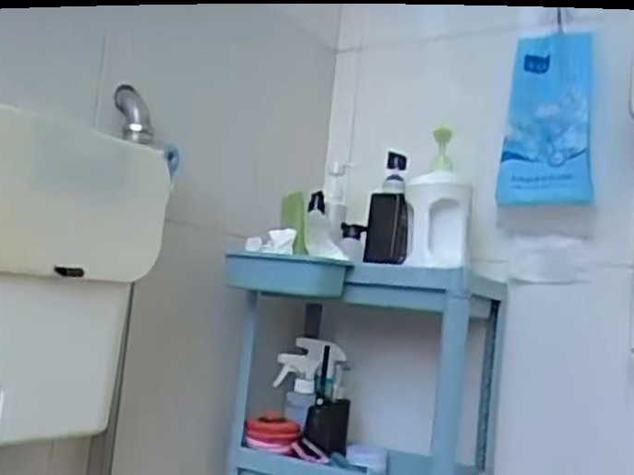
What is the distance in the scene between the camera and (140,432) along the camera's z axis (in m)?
1.00

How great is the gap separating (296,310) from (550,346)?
1.370 feet

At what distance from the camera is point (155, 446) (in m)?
1.03

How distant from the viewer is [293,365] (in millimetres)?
1228

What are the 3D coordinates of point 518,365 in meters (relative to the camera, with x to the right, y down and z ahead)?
(0.323, 0.205, 1.183)

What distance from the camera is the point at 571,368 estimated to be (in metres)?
1.17

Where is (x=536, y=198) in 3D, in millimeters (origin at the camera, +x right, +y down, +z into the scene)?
(346, -62, 1168)

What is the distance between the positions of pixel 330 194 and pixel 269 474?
464 mm

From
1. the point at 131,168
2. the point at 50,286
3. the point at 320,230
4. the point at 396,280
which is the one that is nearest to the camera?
the point at 50,286

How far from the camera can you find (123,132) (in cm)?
100.4

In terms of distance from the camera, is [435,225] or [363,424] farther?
[363,424]

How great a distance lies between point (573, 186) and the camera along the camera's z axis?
1161mm

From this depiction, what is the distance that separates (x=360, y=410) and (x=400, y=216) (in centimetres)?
33.6

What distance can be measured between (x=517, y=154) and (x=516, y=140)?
0.03 m

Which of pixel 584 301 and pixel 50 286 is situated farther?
pixel 584 301

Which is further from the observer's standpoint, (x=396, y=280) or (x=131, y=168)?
(x=396, y=280)

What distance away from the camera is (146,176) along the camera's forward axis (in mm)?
934

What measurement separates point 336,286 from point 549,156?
42.4 cm

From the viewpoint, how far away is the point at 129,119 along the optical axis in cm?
101.8

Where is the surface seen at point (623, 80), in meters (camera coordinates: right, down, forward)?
(0.513, -0.264, 1.244)

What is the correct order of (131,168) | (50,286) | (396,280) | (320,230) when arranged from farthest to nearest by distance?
(320,230)
(396,280)
(131,168)
(50,286)

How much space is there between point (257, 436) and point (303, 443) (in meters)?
0.07

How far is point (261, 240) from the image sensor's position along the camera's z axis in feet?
3.45
